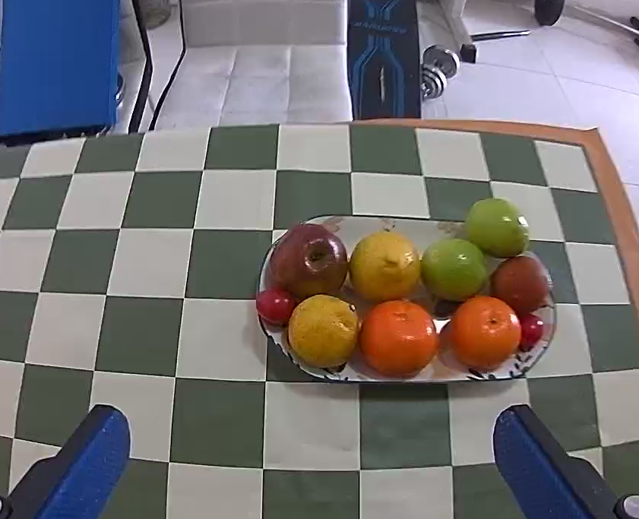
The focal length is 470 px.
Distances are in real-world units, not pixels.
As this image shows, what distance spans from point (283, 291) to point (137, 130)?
29.49 inches

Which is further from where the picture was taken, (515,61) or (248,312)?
(515,61)

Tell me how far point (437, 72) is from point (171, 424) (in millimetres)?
1480

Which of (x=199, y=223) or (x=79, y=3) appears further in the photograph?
(x=79, y=3)

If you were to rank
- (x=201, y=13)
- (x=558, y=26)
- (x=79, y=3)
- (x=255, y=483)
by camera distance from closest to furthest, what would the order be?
1. (x=255, y=483)
2. (x=79, y=3)
3. (x=201, y=13)
4. (x=558, y=26)

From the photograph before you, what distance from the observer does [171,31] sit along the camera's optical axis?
5.871ft

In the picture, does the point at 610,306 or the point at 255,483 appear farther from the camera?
the point at 610,306

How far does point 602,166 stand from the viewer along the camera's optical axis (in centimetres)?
52.9

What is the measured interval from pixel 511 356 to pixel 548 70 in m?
1.869

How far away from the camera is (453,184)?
19.56 inches

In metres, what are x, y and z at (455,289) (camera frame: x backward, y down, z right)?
(-0.390, 0.026, 0.117)

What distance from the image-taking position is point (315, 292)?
374mm

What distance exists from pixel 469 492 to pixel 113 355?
338 millimetres

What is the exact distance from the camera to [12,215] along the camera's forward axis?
45.4cm

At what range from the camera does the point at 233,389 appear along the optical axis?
1.253 feet

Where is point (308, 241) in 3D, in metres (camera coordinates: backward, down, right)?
(-0.374, -0.015, -0.009)

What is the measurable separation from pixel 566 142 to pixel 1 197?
28.36 inches

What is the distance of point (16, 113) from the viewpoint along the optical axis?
829 mm

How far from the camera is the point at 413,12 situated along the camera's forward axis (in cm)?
155.7

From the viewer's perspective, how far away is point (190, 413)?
1.212ft

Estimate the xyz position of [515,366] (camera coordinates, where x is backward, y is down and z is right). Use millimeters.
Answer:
(-377, 93, 173)

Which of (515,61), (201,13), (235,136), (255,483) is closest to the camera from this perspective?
(255,483)

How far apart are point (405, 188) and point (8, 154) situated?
49.7 cm
